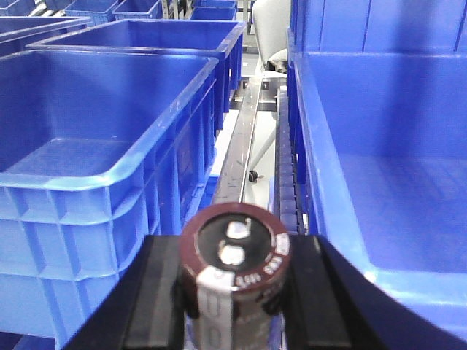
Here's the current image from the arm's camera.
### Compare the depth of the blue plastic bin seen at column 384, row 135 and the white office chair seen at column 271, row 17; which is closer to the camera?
the blue plastic bin

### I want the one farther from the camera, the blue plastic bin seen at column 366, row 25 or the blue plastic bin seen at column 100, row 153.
the blue plastic bin seen at column 100, row 153

